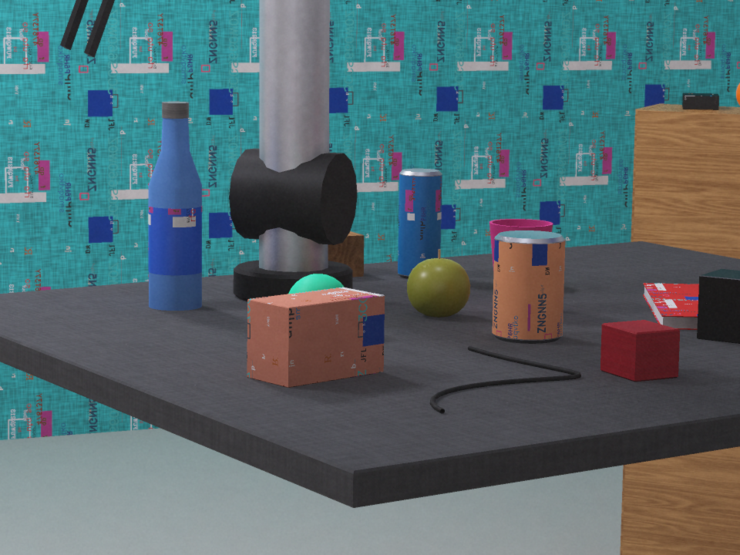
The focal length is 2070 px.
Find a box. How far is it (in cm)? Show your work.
Pixel: (315, 336)
Edge pixels: (247, 345), (384, 328)
Size in pixels = √((384 − 247)² + (345 − 328)²) = 138 px
True size ≈ 13.4 cm
Depth = focal length × true size ÷ size in pixels = 2070 × 13.4 ÷ 138 = 201.0 cm
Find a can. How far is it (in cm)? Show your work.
Pixel: (418, 217)
Edge pixels: (399, 223), (440, 224)
Size in pixels = √((440 − 399)² + (224 − 223)²) = 41 px
True size ≈ 5.2 cm
Depth = focal length × true size ÷ size in pixels = 2070 × 5.2 ÷ 41 = 262.5 cm
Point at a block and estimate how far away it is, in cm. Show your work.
Pixel: (640, 350)
Edge pixels: (601, 350), (678, 350)
Size in pixels = 678 − 601 = 77 px
True size ≈ 7.5 cm
Depth = focal length × true size ÷ size in pixels = 2070 × 7.5 ÷ 77 = 201.6 cm
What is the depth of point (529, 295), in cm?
214.0
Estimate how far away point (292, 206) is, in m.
2.357
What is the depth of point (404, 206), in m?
2.561
